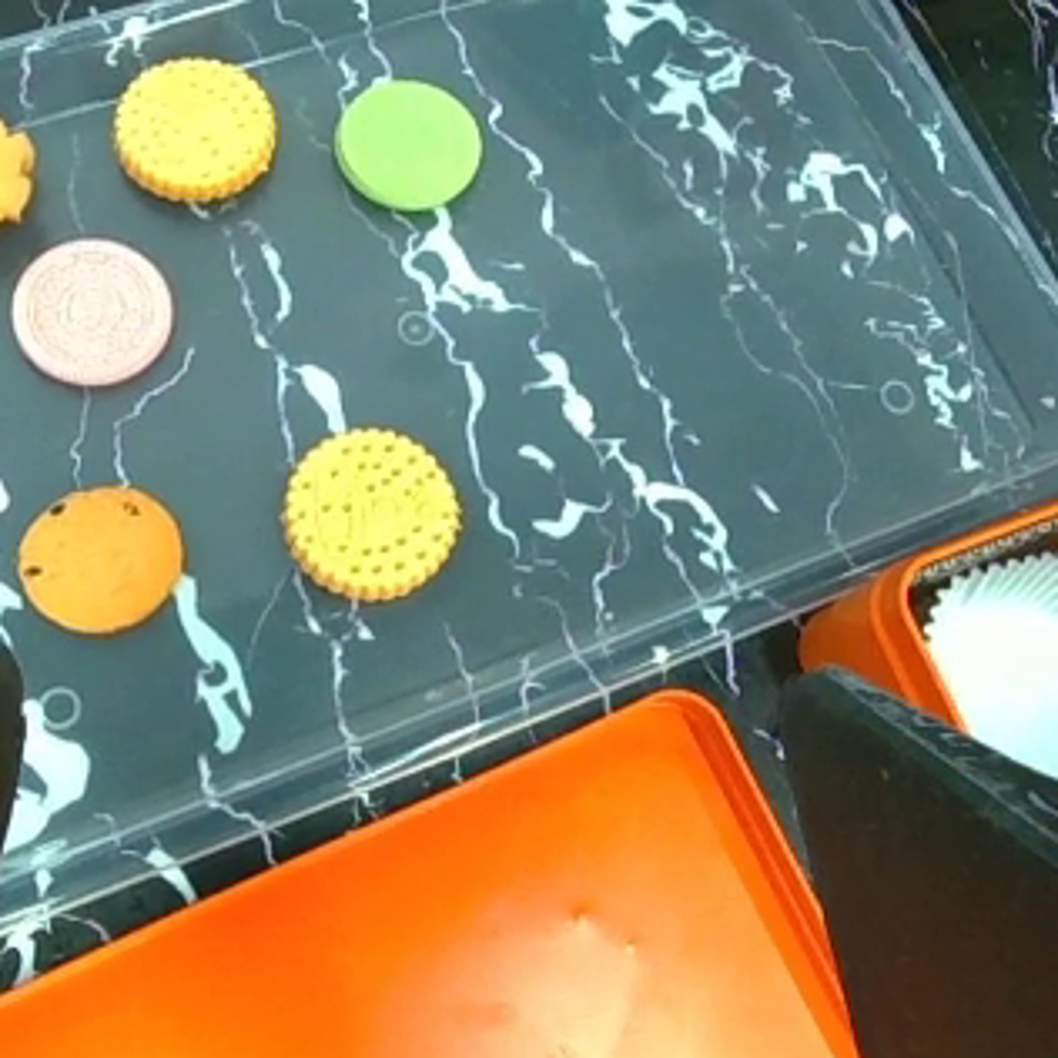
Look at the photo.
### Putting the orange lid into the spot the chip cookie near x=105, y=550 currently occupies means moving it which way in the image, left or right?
left

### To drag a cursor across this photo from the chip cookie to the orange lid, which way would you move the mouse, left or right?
right

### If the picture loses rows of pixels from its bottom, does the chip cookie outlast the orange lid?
yes

